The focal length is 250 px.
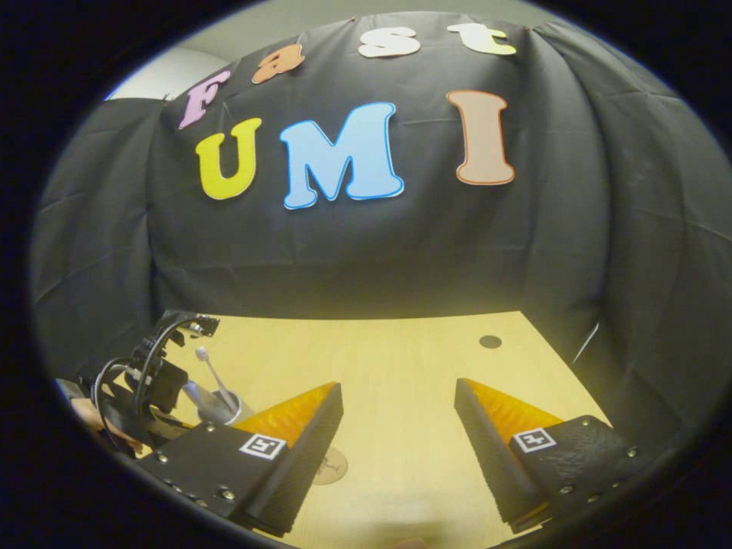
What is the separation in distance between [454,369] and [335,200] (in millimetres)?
542

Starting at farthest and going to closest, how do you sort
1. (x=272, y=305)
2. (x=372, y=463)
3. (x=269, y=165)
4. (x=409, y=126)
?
(x=272, y=305), (x=269, y=165), (x=409, y=126), (x=372, y=463)

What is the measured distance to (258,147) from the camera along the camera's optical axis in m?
0.644

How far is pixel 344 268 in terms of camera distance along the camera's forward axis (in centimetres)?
69.2

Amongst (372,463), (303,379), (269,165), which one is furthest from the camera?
(269,165)

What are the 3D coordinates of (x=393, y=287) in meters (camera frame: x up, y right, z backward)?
(-0.039, 0.074, -0.669)

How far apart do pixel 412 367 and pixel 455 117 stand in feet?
2.180

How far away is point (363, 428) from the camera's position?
11.66 inches

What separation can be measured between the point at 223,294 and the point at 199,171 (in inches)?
22.44

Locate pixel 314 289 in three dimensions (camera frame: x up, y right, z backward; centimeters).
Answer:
(-5.1, -15.8, -74.2)

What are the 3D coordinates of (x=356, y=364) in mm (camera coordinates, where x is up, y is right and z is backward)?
(-206, -23, -472)

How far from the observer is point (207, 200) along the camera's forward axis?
0.750 m

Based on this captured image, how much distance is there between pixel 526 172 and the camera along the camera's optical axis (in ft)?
1.514

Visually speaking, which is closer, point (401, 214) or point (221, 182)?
point (401, 214)

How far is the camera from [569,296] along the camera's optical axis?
473mm

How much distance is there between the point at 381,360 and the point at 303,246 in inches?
16.82

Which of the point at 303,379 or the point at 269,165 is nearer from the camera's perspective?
the point at 303,379

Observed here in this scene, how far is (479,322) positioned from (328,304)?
44.4cm

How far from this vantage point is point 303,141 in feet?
1.977

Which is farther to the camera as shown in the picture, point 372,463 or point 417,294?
point 417,294

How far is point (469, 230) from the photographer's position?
0.562 metres

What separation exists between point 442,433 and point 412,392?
0.356 feet

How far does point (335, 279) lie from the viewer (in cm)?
71.1
